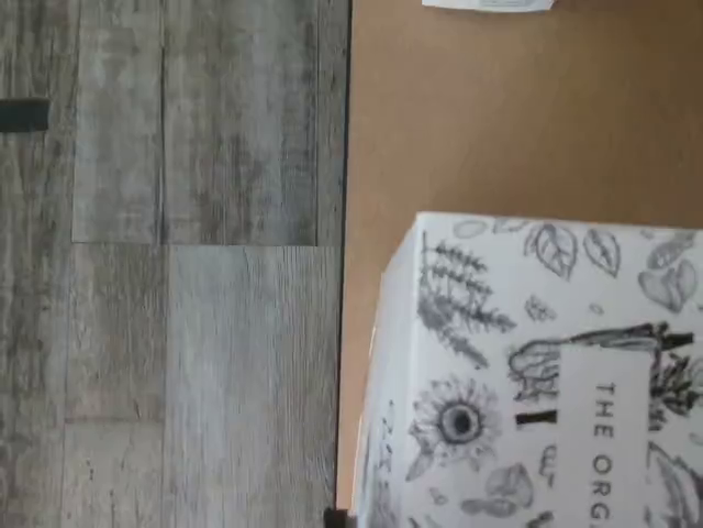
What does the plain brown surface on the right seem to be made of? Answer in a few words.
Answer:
Probably cardboard
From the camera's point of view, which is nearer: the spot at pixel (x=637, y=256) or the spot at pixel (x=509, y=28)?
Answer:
Of the spot at pixel (x=509, y=28) and the spot at pixel (x=637, y=256), the one nearer the lens is the spot at pixel (x=637, y=256).
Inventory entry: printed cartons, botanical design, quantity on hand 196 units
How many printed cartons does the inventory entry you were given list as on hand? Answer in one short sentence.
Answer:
The entry lists 196 units on hand.
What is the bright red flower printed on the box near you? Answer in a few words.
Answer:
It's black and white, like a sunflower
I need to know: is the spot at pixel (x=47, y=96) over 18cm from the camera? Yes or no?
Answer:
Yes
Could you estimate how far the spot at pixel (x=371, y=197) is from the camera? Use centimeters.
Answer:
Relative to the camera, the spot at pixel (x=371, y=197) sits at a depth of 29.8cm.
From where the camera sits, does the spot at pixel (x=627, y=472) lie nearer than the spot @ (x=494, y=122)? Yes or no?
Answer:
Yes
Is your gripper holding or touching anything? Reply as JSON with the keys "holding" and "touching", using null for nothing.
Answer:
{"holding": null, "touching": null}
